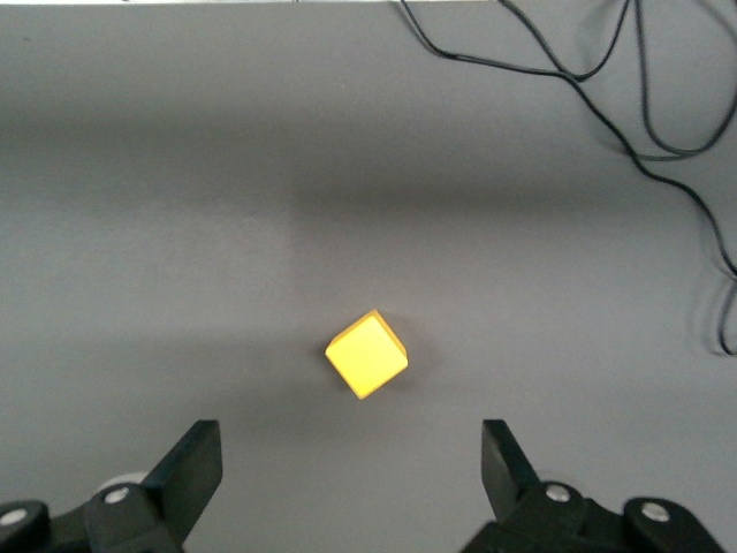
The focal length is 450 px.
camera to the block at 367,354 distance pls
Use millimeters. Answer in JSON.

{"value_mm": 367}

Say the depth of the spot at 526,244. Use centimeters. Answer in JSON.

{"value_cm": 40.7}

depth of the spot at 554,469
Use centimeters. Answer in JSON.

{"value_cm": 41.6}

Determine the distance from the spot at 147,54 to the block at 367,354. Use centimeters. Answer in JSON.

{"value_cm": 34.1}

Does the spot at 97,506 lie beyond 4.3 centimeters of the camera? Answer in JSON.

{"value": true}

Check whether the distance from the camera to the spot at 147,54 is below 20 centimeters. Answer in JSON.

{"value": false}

